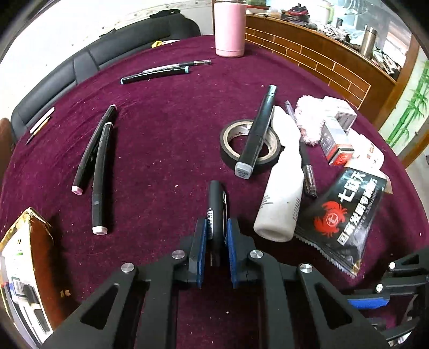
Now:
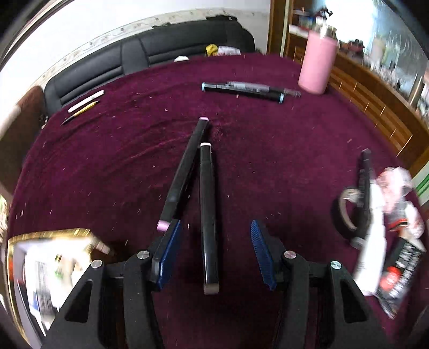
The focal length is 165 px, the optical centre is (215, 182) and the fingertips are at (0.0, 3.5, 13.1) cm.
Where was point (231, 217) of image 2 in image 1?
[119, 172]
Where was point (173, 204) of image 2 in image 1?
[80, 172]
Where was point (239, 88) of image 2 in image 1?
[148, 72]
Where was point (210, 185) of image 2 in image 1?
[103, 151]
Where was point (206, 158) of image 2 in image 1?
[105, 133]
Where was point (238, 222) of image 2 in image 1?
[124, 175]
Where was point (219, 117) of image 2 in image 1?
[128, 101]
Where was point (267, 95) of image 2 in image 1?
[173, 70]
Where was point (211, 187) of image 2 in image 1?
[104, 152]
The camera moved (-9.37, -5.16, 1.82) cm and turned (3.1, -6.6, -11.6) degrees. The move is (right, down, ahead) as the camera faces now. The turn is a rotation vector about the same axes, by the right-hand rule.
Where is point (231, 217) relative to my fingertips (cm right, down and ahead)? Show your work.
Same point in image 1: (119, 172)
Lens distortion: too large to triangulate
Depth ≈ 14.6 cm
Right of the camera = (x − centre x) × depth ÷ focal length = (231 − 215) × 14.6 ÷ 165 = 1.4 cm
Down from the camera = (y − centre y) × depth ÷ focal length = (217 − 182) × 14.6 ÷ 165 = 3.1 cm
Offset = (right, down, depth) − fingertips = (1.4, 3.1, 14.6) − (0.0, 3.5, 13.1) = (1.4, -0.4, 1.5) cm
Would closing now pinch that exact spot? no
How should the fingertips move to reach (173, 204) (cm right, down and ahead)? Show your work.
Same point in image 1: (80, 172)
Lens distortion: too large to triangulate
Depth ≈ 14.1 cm
Right of the camera ≈ -3.7 cm
Down from the camera ≈ 2.0 cm
Offset = (right, down, depth) − fingertips = (-3.7, 2.0, 14.1) − (0.0, 3.5, 13.1) = (-3.7, -1.5, 1.0) cm
Would closing now pinch that exact spot? maybe
